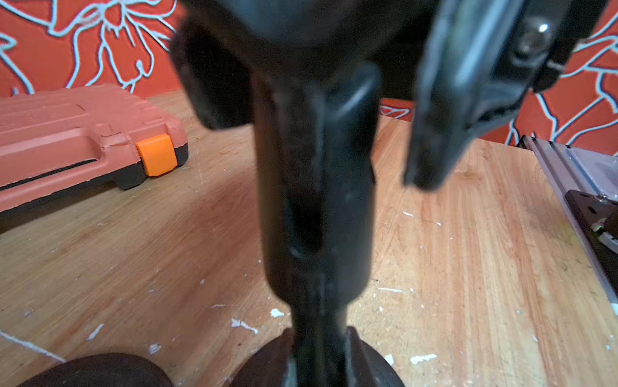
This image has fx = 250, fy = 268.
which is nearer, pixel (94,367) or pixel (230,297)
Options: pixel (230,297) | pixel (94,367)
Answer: pixel (94,367)
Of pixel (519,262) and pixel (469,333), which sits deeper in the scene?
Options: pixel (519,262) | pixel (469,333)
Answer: pixel (519,262)
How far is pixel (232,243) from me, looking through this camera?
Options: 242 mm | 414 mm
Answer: 242 mm
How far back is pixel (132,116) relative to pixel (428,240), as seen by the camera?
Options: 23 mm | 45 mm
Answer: 45 mm
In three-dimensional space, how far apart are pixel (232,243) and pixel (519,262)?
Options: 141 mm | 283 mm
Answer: 283 mm
